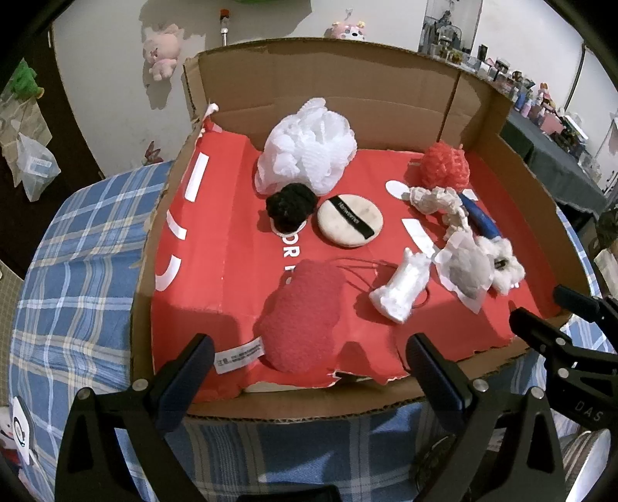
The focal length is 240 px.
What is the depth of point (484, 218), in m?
0.20
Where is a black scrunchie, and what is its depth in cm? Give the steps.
Location: (291, 206)
Edges: (281, 189), (303, 225)
Span in pixels = sqrt((303 - 281)**2 + (225 - 189)**2) = 42 px
Actual span ~ 3.3 cm
Distance from the camera = focal length * actual span / span in pixels = 240 * 3.3 / 42 = 18.9 cm
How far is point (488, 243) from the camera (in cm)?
18.3
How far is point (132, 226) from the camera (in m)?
0.20
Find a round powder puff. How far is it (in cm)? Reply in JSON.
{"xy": [350, 225], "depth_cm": 18.4}
